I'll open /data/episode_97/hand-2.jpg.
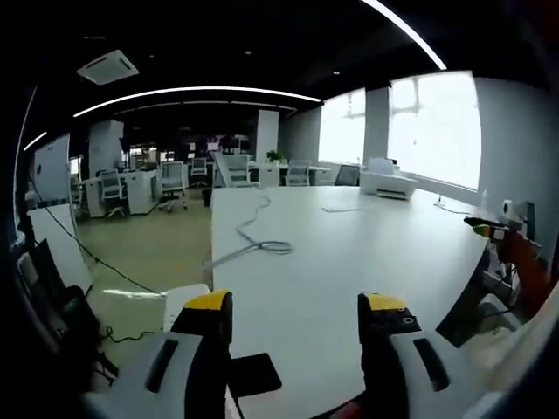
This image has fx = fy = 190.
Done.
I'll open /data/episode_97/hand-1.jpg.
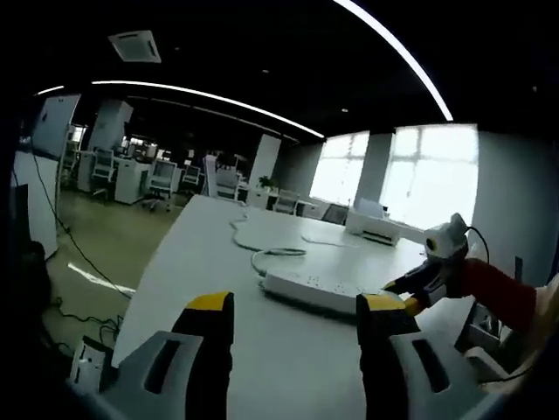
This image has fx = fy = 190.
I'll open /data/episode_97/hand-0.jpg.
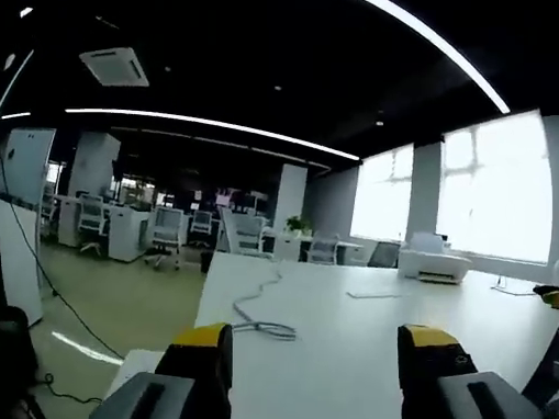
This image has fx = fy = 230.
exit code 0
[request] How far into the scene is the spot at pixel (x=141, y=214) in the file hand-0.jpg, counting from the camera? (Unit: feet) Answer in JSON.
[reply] {"estimate_ft": 10.4}
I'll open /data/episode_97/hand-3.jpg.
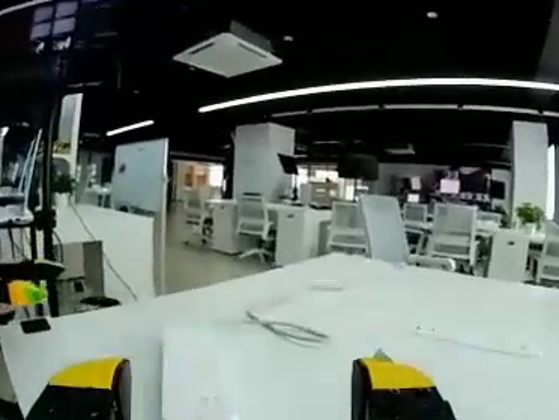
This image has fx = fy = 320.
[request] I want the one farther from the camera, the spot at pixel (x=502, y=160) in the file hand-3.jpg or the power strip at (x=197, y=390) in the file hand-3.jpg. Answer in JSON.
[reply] {"estimate": "spot at pixel (x=502, y=160) in the file hand-3.jpg"}
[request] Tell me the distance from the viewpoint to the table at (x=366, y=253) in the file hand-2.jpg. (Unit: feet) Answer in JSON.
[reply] {"estimate_ft": 1.3}
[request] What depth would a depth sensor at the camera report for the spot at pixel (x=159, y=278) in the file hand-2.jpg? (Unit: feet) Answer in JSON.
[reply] {"estimate_ft": 3.9}
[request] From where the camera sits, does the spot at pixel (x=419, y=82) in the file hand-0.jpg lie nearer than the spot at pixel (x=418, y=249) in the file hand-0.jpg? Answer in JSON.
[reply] {"estimate": false}
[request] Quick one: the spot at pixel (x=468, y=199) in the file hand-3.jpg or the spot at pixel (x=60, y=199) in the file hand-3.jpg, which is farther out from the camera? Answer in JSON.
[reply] {"estimate": "spot at pixel (x=468, y=199) in the file hand-3.jpg"}
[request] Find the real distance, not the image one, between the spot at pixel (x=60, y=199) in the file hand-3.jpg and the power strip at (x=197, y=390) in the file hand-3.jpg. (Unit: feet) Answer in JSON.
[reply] {"estimate_ft": 10.2}
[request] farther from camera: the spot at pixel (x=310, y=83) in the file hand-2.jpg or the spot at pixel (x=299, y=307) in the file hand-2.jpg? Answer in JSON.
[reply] {"estimate": "spot at pixel (x=310, y=83) in the file hand-2.jpg"}
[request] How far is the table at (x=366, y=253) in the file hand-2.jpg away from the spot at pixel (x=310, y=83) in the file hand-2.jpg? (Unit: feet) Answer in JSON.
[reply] {"estimate_ft": 13.9}
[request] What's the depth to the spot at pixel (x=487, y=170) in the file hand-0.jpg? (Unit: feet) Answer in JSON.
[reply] {"estimate_ft": 6.5}
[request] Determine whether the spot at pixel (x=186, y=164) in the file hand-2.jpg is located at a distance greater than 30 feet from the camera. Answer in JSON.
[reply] {"estimate": false}
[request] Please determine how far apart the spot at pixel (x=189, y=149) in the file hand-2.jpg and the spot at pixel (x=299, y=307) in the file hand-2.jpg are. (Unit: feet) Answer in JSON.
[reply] {"estimate_ft": 18.2}
